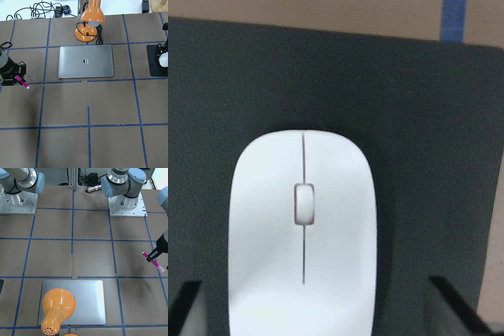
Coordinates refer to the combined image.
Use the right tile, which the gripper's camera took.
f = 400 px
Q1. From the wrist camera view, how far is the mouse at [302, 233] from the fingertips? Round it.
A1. Approximately 3 centimeters

